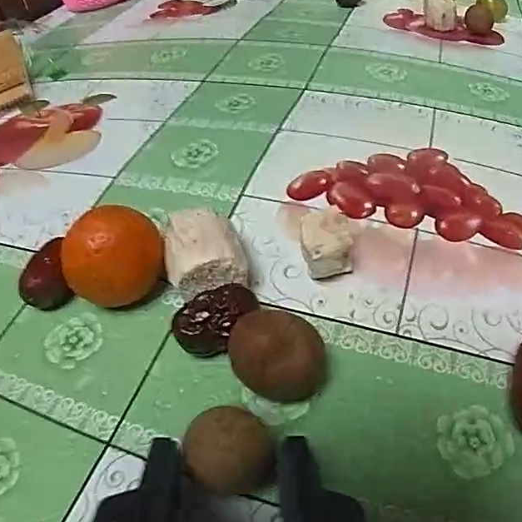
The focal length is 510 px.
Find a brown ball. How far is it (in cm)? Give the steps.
Position in the image: (274, 350)
Edge pixels: (230, 339), (325, 371)
Apparent size = √((325 - 230)² + (371 - 339)²) = 100 px
True size ≈ 2.6 cm
Depth = focal length × true size / apparent size = 510 × 2.6 / 100 = 13.3 cm
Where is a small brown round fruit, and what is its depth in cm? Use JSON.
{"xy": [478, 15], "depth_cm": 26.8}
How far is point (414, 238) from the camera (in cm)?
16.8
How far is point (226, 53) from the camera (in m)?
0.280
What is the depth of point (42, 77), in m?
0.304
